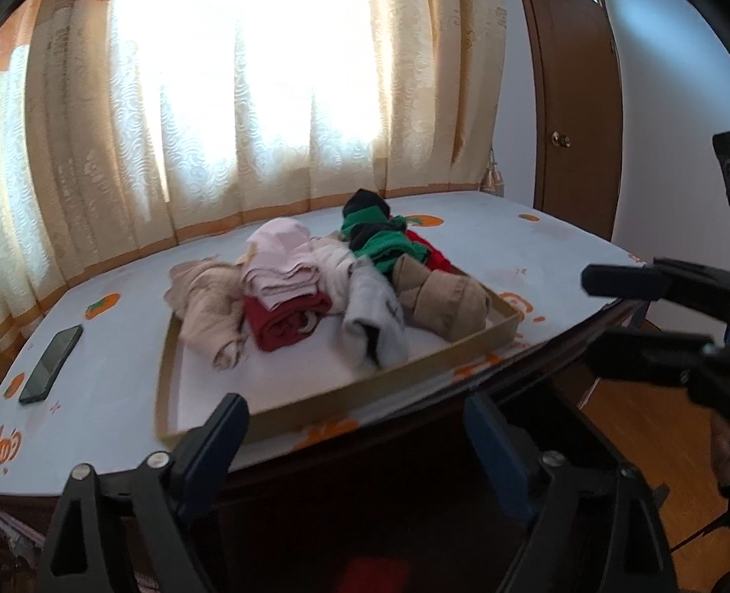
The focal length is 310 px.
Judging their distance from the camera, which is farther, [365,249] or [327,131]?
[327,131]

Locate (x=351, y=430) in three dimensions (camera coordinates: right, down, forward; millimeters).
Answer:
(-8, 86, 183)

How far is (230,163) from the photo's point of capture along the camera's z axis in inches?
21.37

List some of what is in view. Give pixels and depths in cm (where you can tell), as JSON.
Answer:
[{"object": "grey roll", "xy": [374, 318], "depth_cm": 18.9}, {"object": "shallow cardboard drawer tray", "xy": [344, 403], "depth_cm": 19.2}, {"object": "phone", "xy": [51, 356]}, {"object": "tan roll", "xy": [443, 298], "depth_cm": 23.8}]

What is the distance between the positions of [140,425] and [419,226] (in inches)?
19.51

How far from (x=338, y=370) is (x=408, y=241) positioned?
0.432 ft

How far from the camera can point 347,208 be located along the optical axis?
33.8 centimetres

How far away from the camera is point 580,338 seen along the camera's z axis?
256 millimetres

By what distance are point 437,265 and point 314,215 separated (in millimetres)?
413

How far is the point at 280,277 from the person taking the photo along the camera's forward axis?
0.248 m

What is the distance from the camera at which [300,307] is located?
0.255 meters

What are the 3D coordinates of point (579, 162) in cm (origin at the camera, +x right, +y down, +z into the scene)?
(89.5, -57.2, 94.8)

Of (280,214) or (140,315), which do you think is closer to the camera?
(140,315)

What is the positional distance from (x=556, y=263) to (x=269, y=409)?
414mm

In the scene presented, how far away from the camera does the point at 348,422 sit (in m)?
0.186

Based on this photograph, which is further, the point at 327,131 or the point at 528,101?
the point at 528,101

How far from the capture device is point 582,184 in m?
1.011

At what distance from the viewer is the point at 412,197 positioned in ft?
2.364
